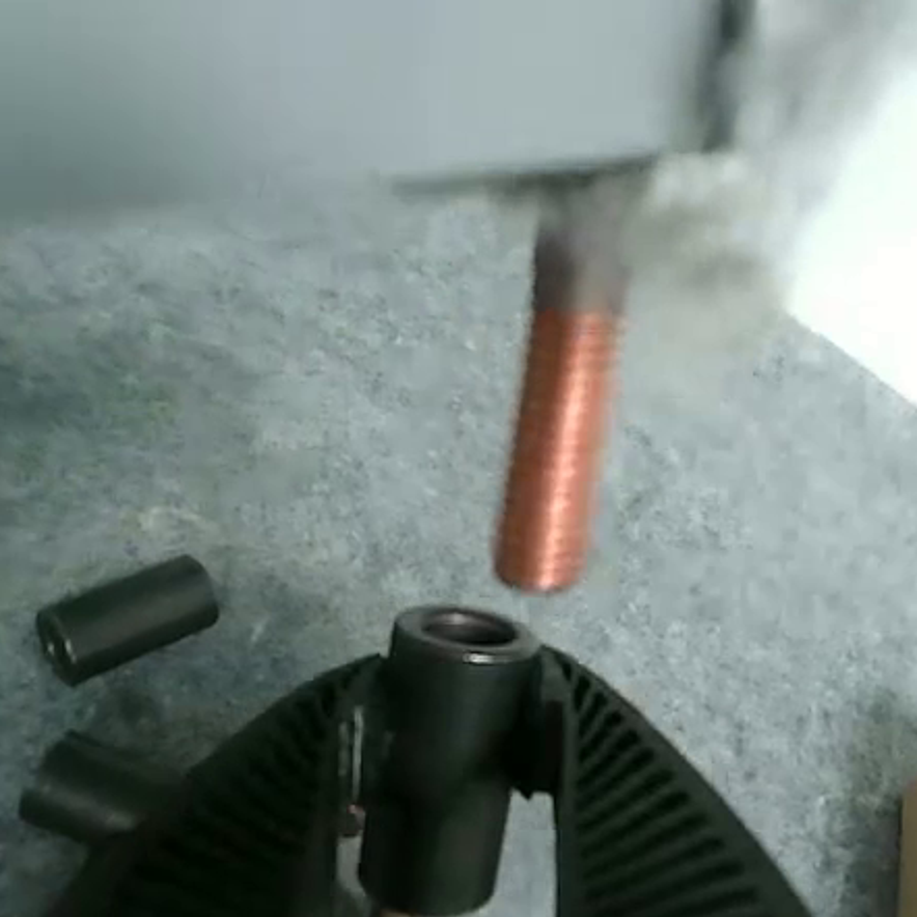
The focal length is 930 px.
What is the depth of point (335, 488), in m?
0.253
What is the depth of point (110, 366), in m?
0.252
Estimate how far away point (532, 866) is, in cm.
20.2
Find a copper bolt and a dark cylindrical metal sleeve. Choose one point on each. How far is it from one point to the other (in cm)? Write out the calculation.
Copper bolt: pixel (577, 268), depth ≈ 7.9 cm
Dark cylindrical metal sleeve: pixel (102, 627), depth ≈ 18.9 cm
Offset across the image ≈ 9.8 cm
Depth offset = 18.9 - 7.9 = 11.0 cm
Distance = √(offset across the image² + depth offset²) = √(9.8² + 11.0²) = 14.7 cm
